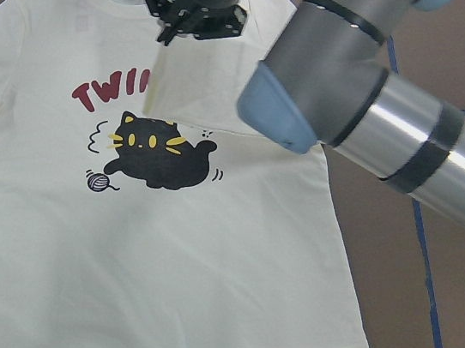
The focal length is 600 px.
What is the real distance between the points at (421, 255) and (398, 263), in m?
0.035
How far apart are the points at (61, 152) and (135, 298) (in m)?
0.241
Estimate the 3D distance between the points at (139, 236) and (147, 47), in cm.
30.5
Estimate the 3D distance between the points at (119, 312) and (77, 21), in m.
0.462
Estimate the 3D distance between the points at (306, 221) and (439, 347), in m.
0.234
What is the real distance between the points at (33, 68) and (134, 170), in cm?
22.9
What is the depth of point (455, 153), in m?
0.461
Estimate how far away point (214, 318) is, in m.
0.792
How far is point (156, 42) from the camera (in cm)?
94.2
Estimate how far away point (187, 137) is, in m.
0.885
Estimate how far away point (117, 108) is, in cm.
89.8
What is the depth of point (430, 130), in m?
0.461
